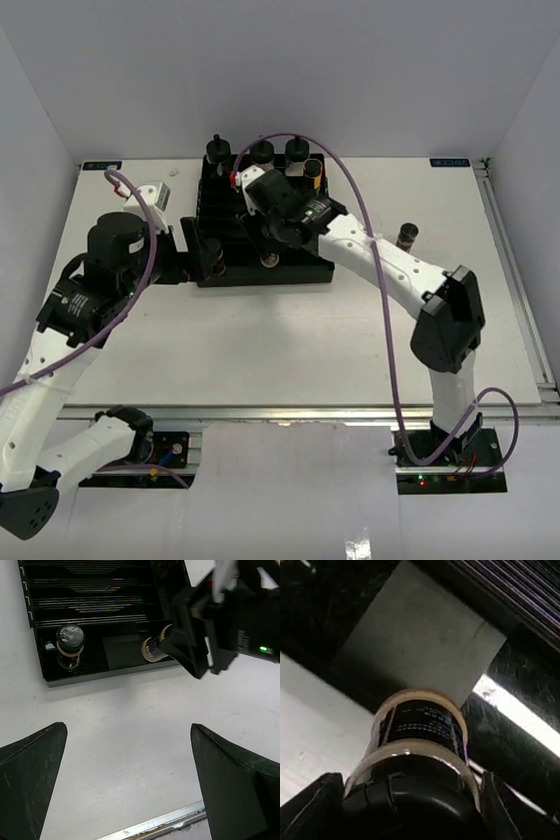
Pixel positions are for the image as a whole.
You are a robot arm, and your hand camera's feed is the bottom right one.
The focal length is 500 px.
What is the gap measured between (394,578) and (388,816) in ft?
0.698

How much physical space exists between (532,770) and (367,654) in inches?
5.02

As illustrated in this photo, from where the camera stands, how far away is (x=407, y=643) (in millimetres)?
306

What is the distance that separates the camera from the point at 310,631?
0.301 m

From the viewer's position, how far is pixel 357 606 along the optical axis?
302mm

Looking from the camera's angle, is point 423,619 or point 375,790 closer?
point 375,790

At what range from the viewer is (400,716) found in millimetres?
184

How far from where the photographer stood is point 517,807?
0.364 ft

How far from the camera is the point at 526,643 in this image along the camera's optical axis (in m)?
0.303

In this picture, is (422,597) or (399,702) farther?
(422,597)

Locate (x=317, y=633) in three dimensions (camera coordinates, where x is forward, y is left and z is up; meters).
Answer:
(0.301, 0.061, 0.039)

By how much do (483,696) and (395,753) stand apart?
0.180m

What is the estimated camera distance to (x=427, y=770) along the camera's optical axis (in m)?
0.128

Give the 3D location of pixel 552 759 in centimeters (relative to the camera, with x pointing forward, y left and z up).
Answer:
(31.9, -8.6, -3.9)

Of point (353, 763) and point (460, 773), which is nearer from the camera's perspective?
point (460, 773)

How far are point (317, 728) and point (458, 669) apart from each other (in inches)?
3.69

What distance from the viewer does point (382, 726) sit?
0.184 metres

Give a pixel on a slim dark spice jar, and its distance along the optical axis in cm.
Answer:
(422, 725), 17.3 cm
